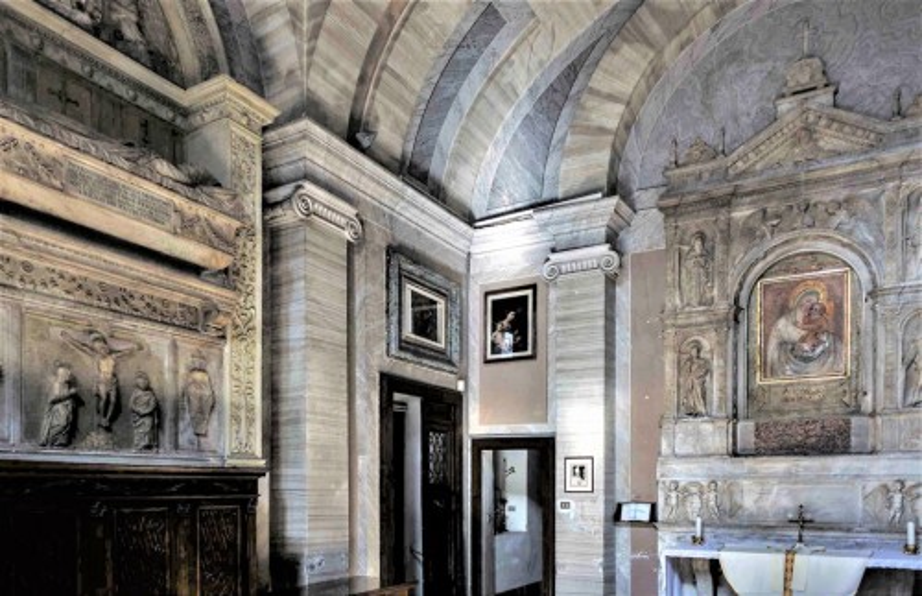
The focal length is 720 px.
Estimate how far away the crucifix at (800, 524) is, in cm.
632.4
